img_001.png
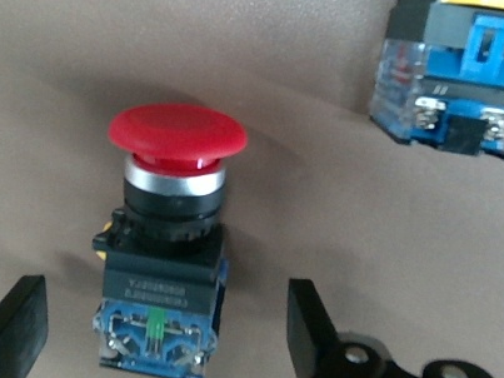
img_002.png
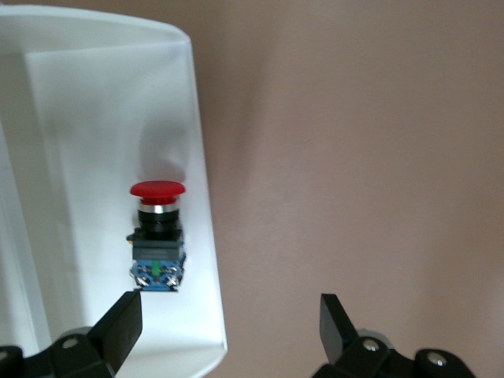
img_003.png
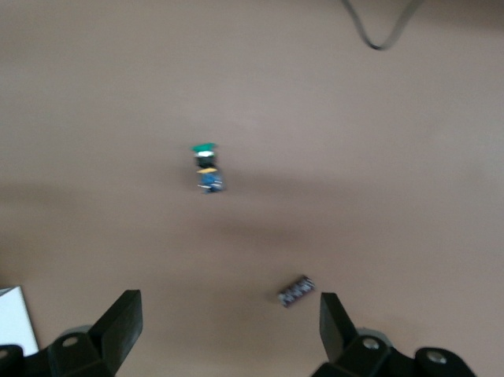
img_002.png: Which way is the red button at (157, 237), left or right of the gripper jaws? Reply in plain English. It's left for the red button at (157, 237).
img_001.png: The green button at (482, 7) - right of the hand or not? Yes
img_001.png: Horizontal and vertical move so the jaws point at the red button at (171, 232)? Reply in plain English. About 0.2 centimetres right and 3.2 centimetres up.
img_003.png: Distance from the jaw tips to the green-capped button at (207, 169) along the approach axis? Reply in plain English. 32.6 centimetres ahead.
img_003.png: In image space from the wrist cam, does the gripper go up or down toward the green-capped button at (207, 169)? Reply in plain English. Up, as the camera sees it.
